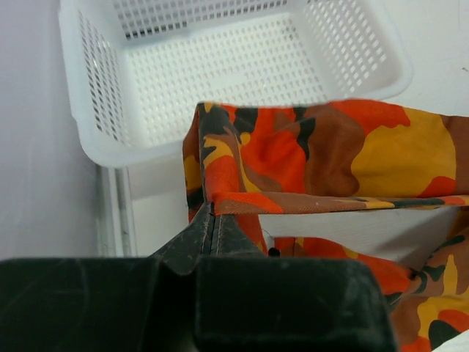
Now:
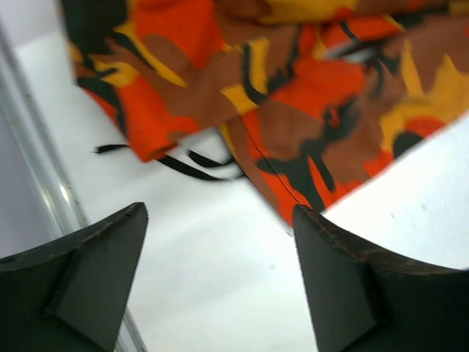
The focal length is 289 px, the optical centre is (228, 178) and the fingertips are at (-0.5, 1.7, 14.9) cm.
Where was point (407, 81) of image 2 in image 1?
[445, 284]
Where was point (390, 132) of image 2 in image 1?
[427, 320]
